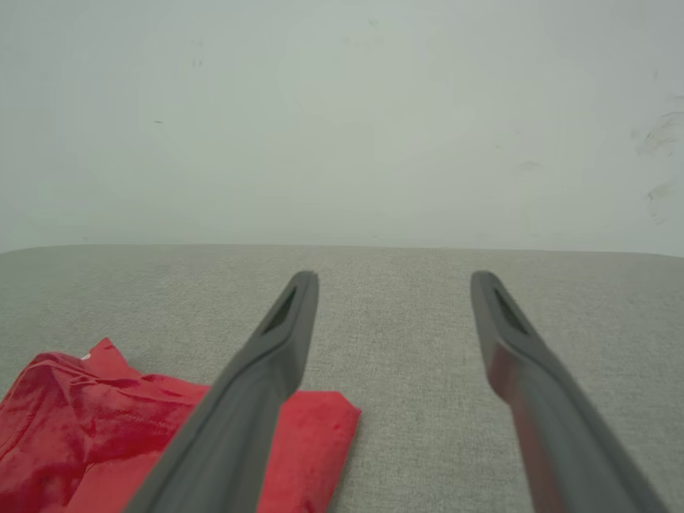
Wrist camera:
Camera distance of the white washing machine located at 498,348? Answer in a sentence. I can't answer that: there isn't a white washing machine in the photo.
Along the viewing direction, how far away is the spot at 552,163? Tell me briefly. About 592 mm from the camera.
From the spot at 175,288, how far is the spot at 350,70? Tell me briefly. Around 422 mm, point to point.
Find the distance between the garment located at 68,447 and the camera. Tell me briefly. Looks like 235 mm.
